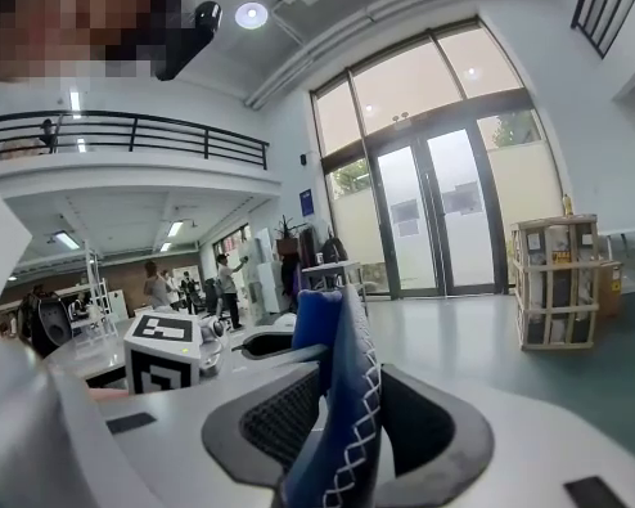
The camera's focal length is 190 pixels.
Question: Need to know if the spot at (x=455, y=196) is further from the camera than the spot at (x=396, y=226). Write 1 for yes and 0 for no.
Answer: 0

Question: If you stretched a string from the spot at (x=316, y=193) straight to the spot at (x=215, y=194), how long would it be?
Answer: 2.00 meters.

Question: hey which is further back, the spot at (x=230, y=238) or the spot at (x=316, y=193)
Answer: The spot at (x=230, y=238).

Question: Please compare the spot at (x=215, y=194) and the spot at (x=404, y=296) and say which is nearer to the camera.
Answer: The spot at (x=404, y=296).

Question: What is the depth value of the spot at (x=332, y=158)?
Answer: 3.39 meters.

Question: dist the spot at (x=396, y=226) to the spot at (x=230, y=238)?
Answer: 5.19 meters.

